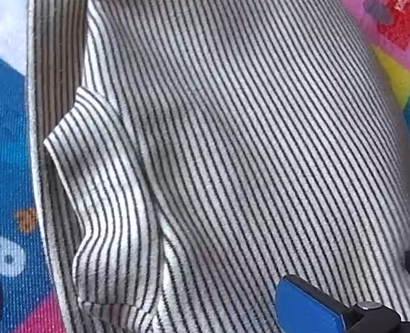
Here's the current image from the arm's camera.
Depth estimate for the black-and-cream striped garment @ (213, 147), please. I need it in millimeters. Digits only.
200
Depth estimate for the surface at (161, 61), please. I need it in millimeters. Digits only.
217
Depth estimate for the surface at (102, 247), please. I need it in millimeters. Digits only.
170
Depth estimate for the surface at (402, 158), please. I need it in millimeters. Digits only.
222
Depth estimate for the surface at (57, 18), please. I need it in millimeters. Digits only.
221
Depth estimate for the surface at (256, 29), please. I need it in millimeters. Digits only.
237
